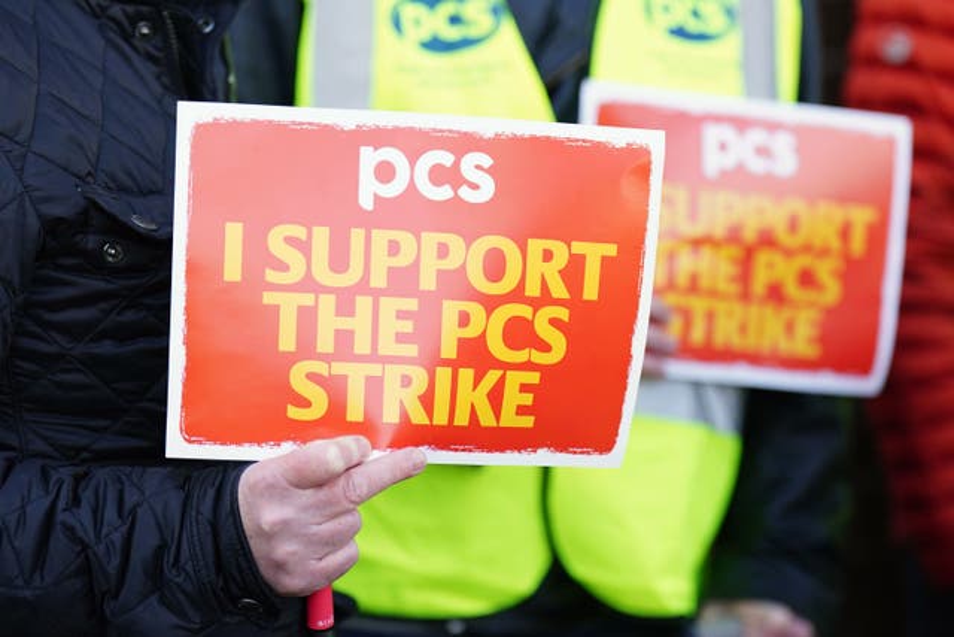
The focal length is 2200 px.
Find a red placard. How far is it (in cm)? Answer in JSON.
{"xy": [409, 282], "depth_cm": 187.2}
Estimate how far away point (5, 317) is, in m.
1.837
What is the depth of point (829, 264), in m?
2.389
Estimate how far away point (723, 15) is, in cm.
240.2
